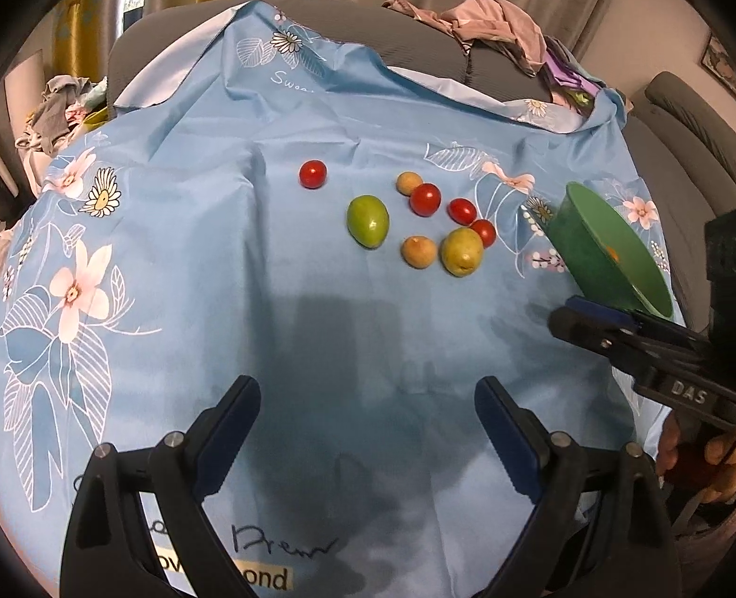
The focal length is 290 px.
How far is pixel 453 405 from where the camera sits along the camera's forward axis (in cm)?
17.0

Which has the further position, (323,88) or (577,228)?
(323,88)

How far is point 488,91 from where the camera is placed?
49.9 centimetres

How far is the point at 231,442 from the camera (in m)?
0.080

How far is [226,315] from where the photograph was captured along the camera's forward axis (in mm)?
156

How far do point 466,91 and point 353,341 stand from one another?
1.953 ft

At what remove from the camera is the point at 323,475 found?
13.1 centimetres

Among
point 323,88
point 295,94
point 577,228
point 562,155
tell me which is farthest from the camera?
point 562,155

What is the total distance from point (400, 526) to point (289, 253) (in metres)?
0.196

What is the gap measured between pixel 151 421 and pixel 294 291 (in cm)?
12.9

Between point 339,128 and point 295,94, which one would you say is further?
point 295,94

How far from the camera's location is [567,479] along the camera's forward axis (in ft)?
0.160

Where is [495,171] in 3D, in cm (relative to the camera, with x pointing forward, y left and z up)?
(31.2, -16.0, 16.0)

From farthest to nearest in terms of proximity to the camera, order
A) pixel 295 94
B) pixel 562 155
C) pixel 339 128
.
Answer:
pixel 562 155, pixel 295 94, pixel 339 128

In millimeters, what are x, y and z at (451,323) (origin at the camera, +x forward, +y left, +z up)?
(209, -62, -19)

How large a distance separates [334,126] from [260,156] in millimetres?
101

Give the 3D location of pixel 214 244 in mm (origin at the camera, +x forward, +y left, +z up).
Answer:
(181, 108, 38)

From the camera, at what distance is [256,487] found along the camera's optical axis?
0.119 meters

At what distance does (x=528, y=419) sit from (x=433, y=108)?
590 mm

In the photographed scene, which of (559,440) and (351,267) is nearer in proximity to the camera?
(559,440)

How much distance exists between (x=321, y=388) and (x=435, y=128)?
1.429ft

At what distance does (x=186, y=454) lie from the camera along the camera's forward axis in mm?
60

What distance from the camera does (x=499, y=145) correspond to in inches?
17.26
